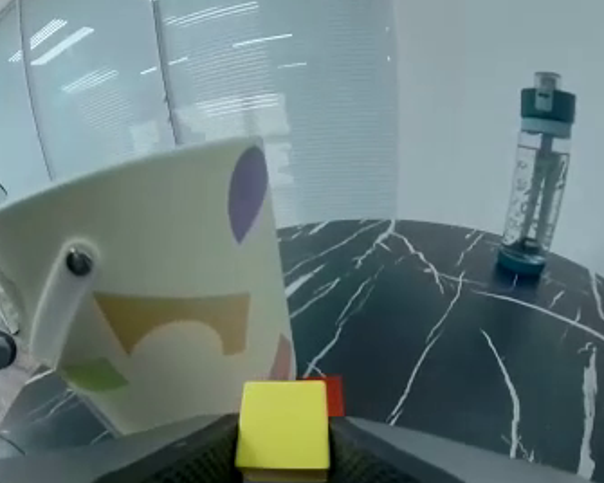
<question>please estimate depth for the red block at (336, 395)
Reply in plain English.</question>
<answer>The red block at (336, 395) is at a depth of 16.2 centimeters.</answer>
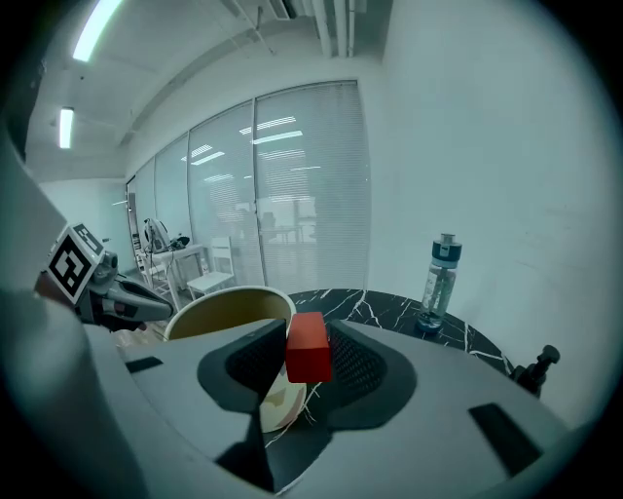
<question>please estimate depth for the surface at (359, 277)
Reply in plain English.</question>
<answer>The surface at (359, 277) is at a depth of 136.8 centimeters.</answer>
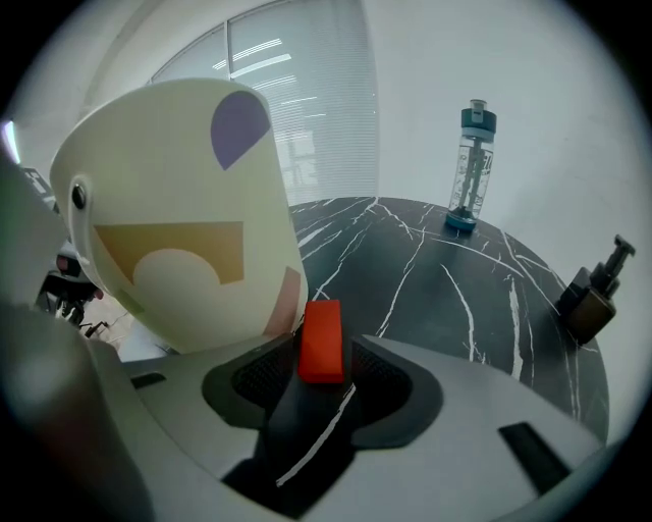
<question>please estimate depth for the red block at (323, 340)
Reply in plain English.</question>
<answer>The red block at (323, 340) is at a depth of 11.6 centimeters.</answer>
